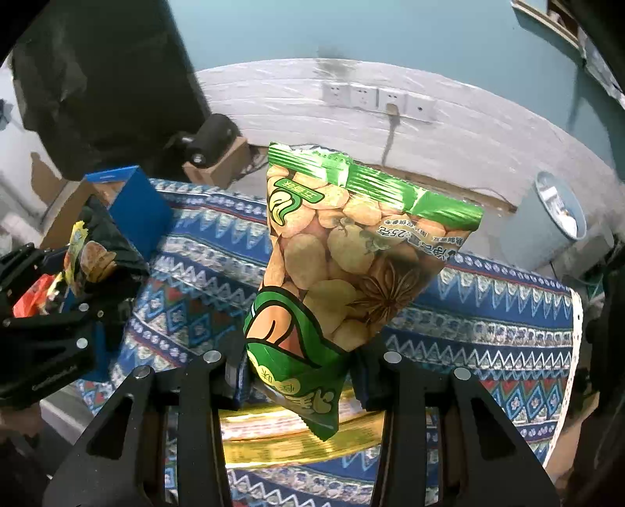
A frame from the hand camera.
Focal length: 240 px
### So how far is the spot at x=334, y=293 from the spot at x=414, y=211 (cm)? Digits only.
3.5

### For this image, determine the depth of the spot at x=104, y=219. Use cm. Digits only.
13.3

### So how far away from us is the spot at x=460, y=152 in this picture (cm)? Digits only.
59.5

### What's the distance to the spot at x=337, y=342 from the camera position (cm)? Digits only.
7.2

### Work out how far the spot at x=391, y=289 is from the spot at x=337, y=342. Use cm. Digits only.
2.4

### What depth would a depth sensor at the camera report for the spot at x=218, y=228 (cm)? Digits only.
30.5

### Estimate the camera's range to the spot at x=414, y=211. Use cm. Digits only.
6.8

